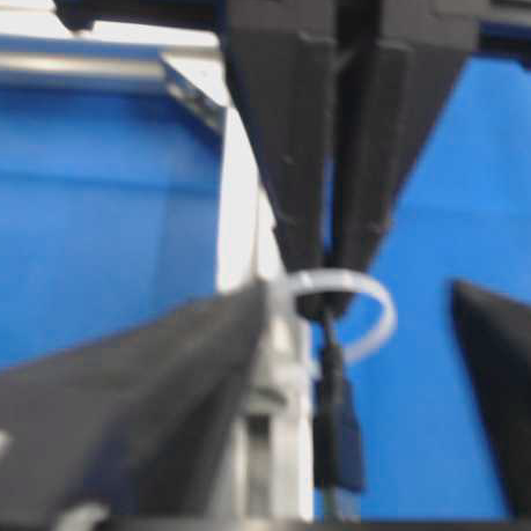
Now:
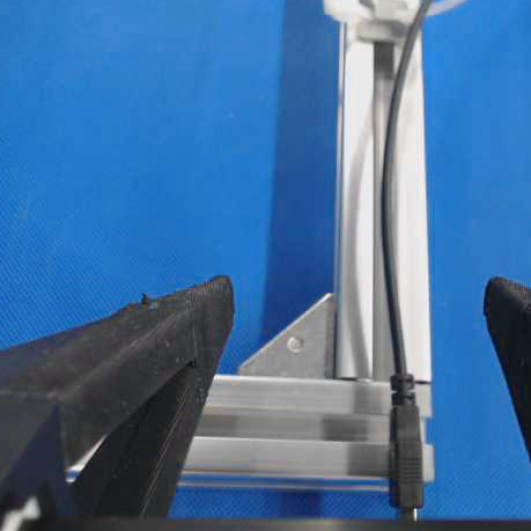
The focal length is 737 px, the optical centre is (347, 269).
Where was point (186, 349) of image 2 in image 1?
on the gripper
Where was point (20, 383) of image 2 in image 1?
on the gripper
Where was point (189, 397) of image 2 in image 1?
on the gripper
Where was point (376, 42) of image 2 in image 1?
[252, 415]
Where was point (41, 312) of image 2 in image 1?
out of view
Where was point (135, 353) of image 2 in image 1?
on the gripper
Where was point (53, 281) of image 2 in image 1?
out of view
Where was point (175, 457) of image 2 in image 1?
on the gripper
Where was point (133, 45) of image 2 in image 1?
out of view
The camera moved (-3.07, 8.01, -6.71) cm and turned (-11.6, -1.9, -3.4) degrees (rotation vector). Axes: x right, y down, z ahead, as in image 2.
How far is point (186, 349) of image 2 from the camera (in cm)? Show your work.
Same point in image 1: it moves with the camera, so can't triangulate
Depth by eye: about 12.6 cm
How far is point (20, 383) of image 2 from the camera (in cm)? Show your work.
Same point in image 1: it moves with the camera, so can't triangulate
Depth by eye: about 8.3 cm
